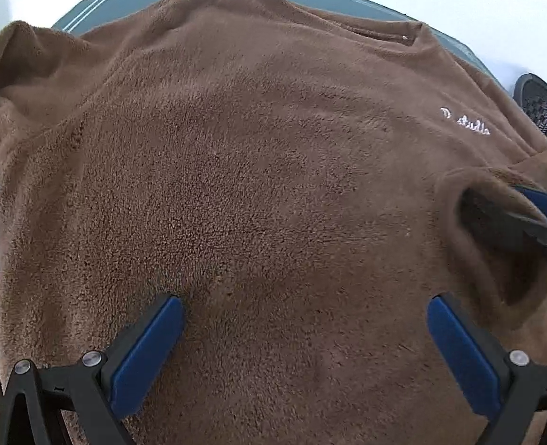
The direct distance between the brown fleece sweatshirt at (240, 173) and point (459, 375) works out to 0.127 m.
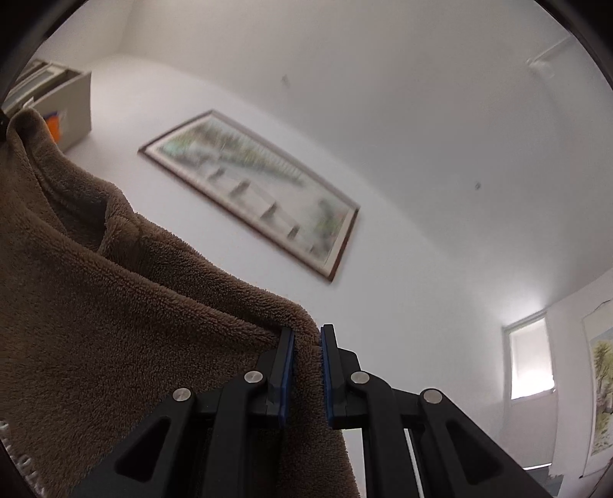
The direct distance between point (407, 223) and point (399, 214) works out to 0.102 m.
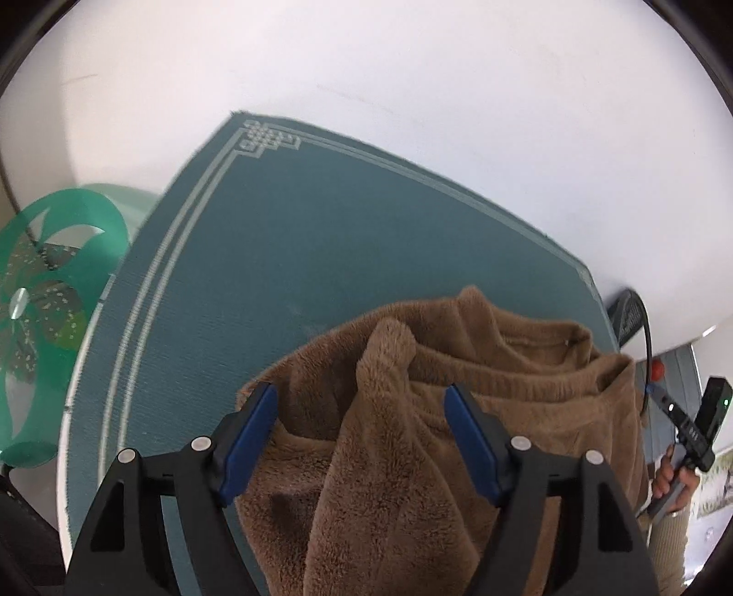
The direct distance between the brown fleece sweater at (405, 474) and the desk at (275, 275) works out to 0.134 m.
